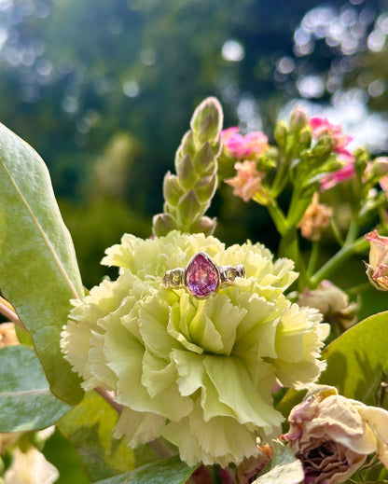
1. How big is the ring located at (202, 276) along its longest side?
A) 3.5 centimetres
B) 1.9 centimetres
B
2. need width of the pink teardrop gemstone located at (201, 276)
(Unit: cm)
0.8 centimetres
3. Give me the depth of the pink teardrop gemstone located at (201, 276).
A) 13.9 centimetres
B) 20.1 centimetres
B
